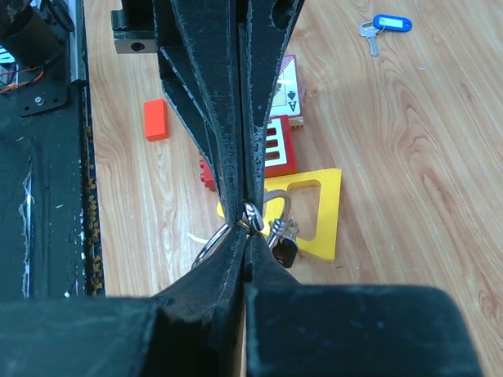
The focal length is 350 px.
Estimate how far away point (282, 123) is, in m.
0.373
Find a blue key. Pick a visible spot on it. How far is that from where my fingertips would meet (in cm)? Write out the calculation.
Where the fingertips would meet: pixel (247, 236), depth: about 14.9 cm
Blue key: pixel (386, 22), depth: about 43.8 cm
Forward = object depth - fingertip depth = 43.8 - 14.9 = 28.9 cm
Right of the fingertips: about 16.3 cm
Down from the fingertips: about -23.4 cm
Total distance = sqrt(forward^2 + right^2 + down^2) = sqrt(28.9^2 + 16.3^2 + (-23.4)^2) = 40.6 cm
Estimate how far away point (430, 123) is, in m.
0.390
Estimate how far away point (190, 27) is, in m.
0.108
